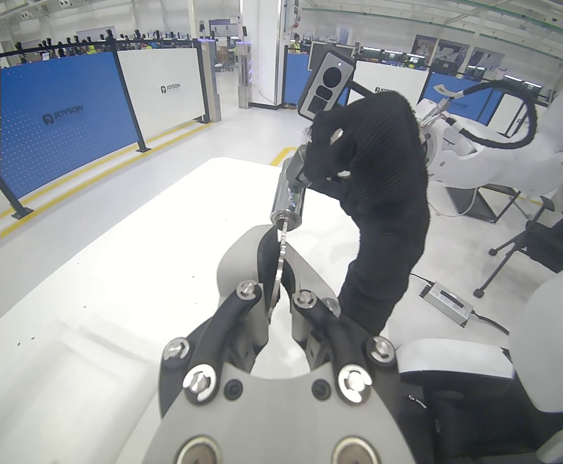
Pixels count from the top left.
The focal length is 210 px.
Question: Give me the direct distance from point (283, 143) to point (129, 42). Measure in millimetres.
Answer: 2156 millimetres

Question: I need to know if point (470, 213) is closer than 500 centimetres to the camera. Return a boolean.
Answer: true

